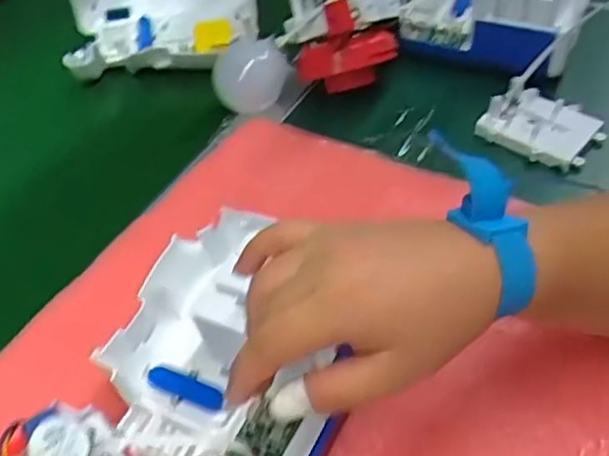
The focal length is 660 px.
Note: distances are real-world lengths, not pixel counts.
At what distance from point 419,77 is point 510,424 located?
0.31 meters

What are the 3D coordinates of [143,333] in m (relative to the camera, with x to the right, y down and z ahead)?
(-0.099, 0.065, 0.406)

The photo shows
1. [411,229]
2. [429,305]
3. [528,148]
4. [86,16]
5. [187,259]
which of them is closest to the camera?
[429,305]

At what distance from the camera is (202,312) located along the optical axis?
36.9cm

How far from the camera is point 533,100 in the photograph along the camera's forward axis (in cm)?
52.9

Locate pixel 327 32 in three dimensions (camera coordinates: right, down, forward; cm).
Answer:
(1.8, -15.7, 52.8)

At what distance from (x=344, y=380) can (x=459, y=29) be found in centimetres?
42.9

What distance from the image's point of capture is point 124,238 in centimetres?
45.5

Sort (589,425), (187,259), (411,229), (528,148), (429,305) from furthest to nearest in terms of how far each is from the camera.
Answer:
(528,148) → (187,259) → (589,425) → (411,229) → (429,305)

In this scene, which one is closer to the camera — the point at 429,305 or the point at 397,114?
the point at 429,305

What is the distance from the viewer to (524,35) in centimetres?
54.0

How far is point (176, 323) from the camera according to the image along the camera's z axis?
43.3cm

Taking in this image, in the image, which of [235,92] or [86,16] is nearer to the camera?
[235,92]

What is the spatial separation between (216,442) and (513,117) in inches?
13.19

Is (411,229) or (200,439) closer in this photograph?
(411,229)

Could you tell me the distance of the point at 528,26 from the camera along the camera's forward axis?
1.754 ft

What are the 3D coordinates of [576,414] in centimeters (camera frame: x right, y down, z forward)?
(14.8, 10.1, 36.2)

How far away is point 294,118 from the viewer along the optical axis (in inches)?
22.52

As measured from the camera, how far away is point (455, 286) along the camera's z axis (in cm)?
26.9

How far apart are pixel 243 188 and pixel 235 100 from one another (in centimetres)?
12.6

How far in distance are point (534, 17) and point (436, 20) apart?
0.11 metres

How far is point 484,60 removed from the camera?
56.8 centimetres

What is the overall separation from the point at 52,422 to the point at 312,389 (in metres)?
0.11
